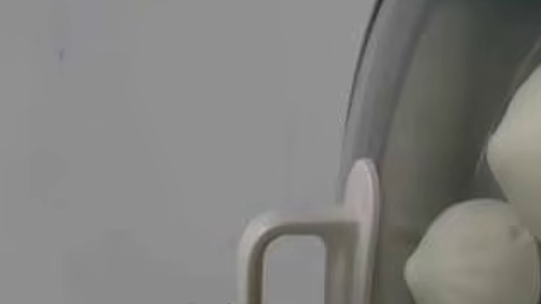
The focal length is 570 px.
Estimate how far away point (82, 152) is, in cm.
52.5
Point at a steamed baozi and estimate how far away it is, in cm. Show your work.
Position in the image: (475, 263)
Edges: (405, 278), (540, 278)
Span in pixels = 540 - 405 = 135 px
Actual span ≈ 6.5 cm
Distance from the camera = focal length · actual span / span in pixels = 570 · 6.5 / 135 = 27.4 cm
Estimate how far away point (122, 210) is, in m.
0.53
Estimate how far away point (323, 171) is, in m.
0.52
